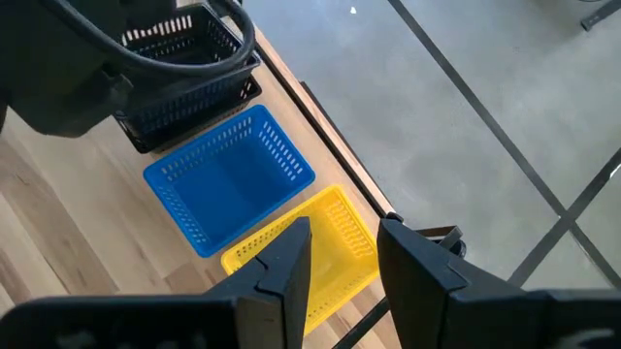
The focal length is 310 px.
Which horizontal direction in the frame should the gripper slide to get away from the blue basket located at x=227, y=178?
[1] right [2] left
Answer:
1
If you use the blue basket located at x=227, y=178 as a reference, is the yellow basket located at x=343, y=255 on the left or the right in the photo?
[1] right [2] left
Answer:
1
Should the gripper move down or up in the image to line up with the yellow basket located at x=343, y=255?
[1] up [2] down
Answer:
2
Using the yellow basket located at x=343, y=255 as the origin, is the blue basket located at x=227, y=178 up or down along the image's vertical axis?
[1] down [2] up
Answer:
2
